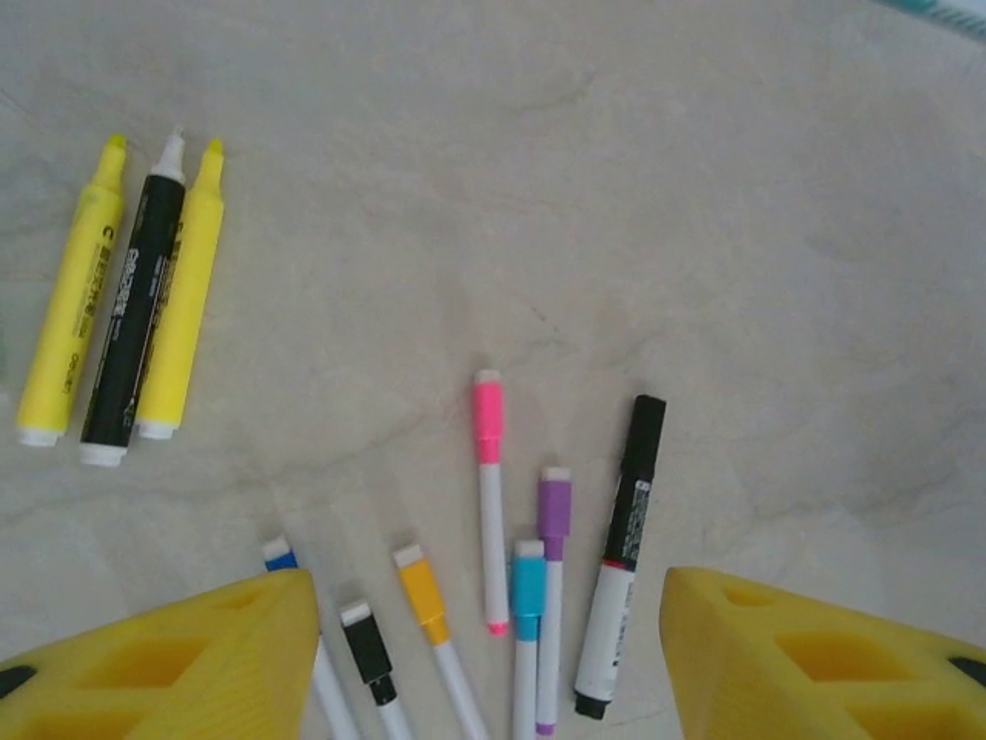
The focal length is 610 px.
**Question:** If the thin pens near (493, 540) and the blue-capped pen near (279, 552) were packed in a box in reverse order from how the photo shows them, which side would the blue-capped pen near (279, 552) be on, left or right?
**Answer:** right

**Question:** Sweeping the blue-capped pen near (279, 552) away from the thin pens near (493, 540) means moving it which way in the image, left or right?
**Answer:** left

